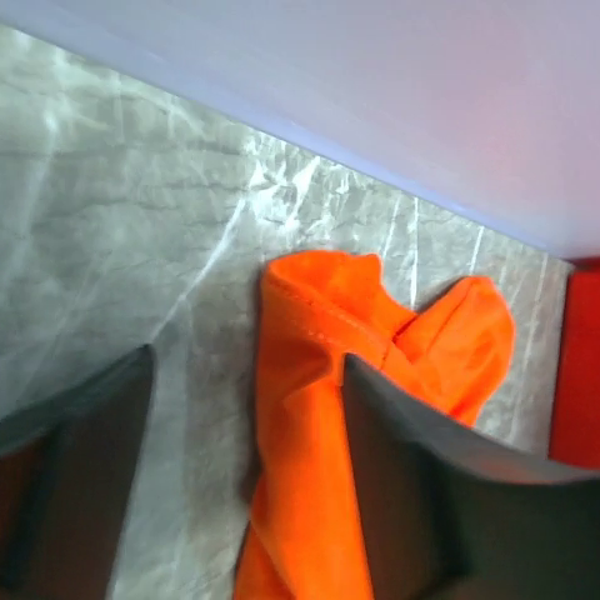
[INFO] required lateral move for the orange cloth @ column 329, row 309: Right
